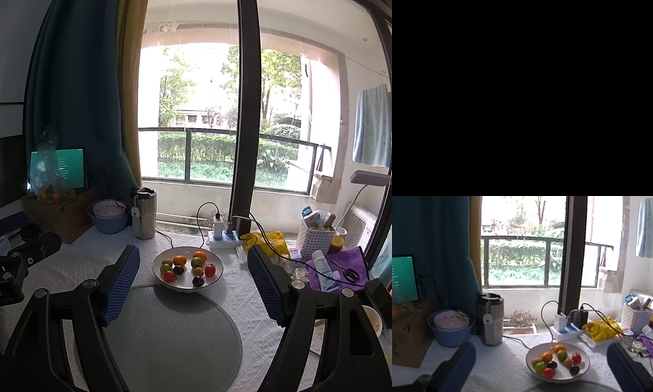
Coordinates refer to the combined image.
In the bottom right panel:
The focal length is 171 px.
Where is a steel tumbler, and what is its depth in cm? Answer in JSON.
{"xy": [490, 322], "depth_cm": 49.0}
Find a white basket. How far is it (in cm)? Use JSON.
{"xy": [636, 317], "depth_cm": 57.0}
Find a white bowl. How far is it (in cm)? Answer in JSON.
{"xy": [581, 373], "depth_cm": 41.3}
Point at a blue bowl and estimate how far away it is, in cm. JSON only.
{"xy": [451, 338], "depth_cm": 45.6}
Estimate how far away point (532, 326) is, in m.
1.96
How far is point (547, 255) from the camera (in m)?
2.07
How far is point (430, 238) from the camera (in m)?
0.47
